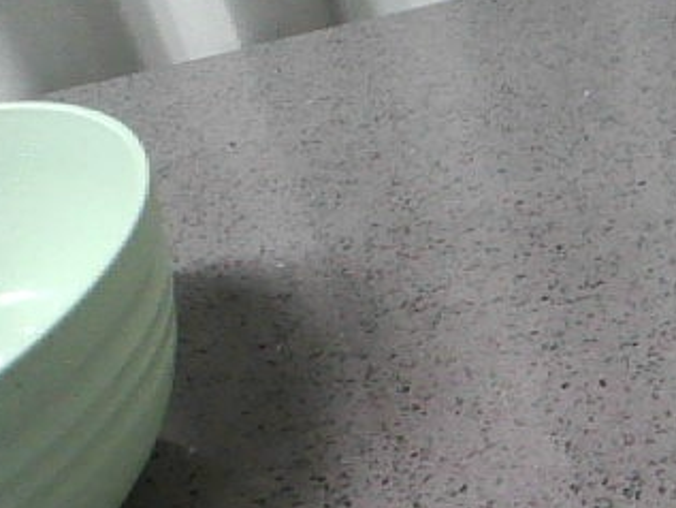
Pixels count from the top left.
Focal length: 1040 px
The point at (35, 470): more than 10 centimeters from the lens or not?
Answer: Yes
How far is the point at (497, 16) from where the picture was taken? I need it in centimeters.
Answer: About 57.7 centimeters
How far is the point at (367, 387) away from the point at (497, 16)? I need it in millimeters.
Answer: About 306 millimeters
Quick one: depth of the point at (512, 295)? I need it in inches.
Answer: About 14.1 inches
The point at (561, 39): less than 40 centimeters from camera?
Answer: No
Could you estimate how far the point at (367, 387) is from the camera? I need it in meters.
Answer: About 0.337 meters
